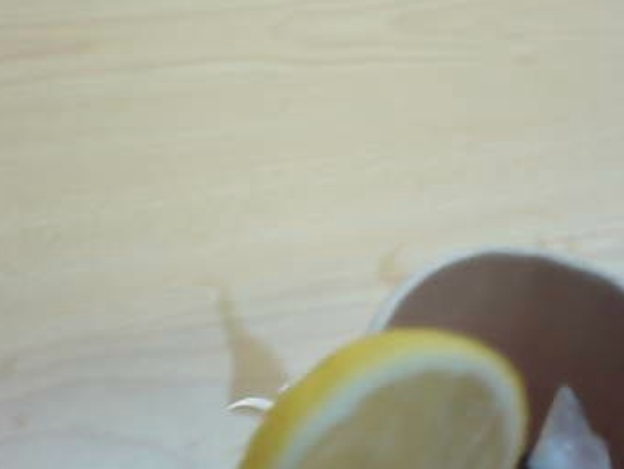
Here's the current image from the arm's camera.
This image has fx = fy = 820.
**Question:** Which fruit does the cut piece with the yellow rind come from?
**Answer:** Lemon

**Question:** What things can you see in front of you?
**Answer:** lemon slice, brown round thing with white rim, wooden surface

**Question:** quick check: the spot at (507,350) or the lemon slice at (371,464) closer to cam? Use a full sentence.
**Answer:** Comparing the spot at (507,350) and the lemon slice at (371,464), the smaller distance from the camera belongs to the lemon slice at (371,464).

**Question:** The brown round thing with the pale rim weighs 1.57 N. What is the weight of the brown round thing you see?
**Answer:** It weighs 1.57 N.

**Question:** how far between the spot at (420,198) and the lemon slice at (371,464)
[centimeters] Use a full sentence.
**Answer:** The actual distance between the spot at (420,198) and the lemon slice at (371,464) is close to 20.5cm.

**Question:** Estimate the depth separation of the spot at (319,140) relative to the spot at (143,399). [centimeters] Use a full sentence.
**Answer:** The spot at (319,140) sits deeper in the scene than the spot at (143,399), by 9.2cm.

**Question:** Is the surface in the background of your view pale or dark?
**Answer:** The surface is pale.

